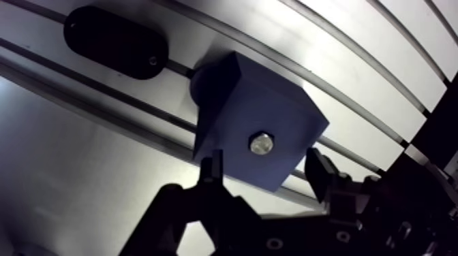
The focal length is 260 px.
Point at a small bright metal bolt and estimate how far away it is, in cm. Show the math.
Pixel: (261, 140)
Opposite edges: (249, 143), (273, 143)
Size in pixels = 273 - 249 = 24 px
True size ≈ 1.7 cm
Distance from the camera = focal length * true size / size in pixels = 260 * 1.7 / 24 = 18.4 cm
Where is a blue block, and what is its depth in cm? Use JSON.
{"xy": [251, 103], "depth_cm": 17.1}
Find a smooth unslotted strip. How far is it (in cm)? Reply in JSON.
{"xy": [352, 14], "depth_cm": 20.2}
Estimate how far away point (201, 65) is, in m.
0.228
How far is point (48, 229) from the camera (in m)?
0.334
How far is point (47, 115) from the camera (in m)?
0.235
